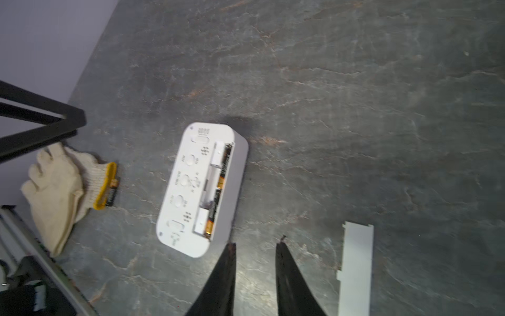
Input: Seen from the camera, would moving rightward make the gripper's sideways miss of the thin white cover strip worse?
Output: no
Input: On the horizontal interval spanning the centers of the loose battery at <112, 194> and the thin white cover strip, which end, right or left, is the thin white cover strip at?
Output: right
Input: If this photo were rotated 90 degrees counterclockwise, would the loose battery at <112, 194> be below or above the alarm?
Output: below
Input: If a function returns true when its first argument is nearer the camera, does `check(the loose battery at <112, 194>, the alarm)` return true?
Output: no
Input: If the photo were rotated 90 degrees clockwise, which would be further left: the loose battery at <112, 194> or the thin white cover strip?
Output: the thin white cover strip
